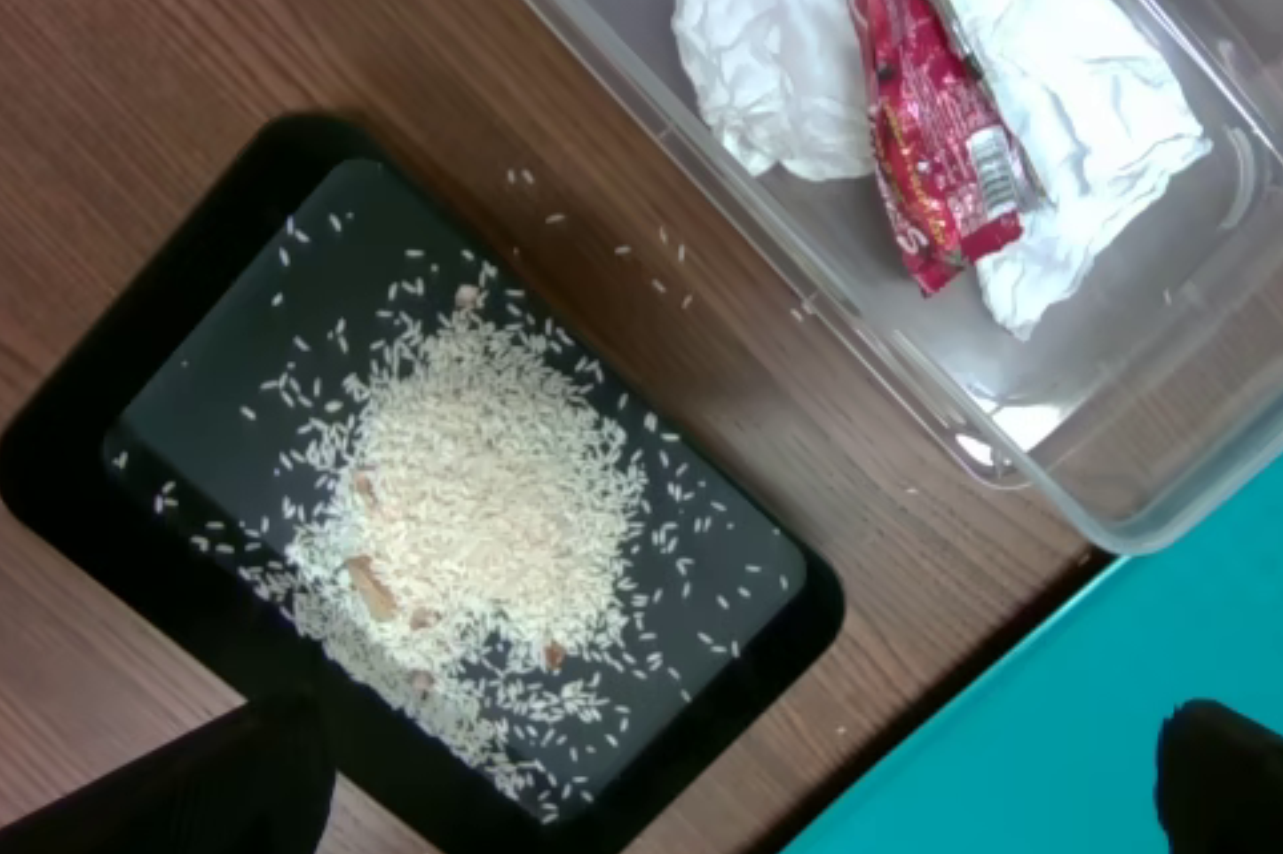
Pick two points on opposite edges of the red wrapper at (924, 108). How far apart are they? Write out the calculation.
Actual size ~ 4.1 cm
Edge pixels: (873, 124), (982, 92)
Apparent size = sqrt((982 - 873)**2 + (124 - 92)**2) = 114 px
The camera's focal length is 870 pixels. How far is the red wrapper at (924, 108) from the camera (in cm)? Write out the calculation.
Depth = focal length * actual size / apparent size = 870 * 4.1 / 114 = 31.3 cm
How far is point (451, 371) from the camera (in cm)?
34.2
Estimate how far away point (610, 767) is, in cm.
37.4
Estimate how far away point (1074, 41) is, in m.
0.312
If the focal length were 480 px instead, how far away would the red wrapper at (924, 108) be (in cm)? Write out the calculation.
Depth = focal length * actual size / apparent size = 480 * 4.1 / 114 = 17.3 cm
